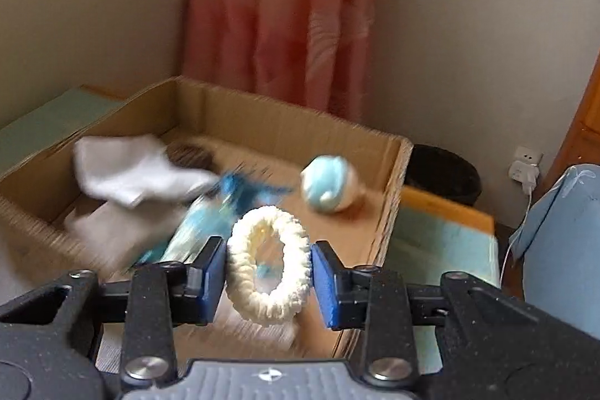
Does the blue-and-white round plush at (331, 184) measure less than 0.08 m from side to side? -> yes
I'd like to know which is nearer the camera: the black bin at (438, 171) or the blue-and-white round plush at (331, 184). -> blue-and-white round plush
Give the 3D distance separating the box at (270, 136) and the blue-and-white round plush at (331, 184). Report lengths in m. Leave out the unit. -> 0.10
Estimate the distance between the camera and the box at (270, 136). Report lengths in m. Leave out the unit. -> 0.42
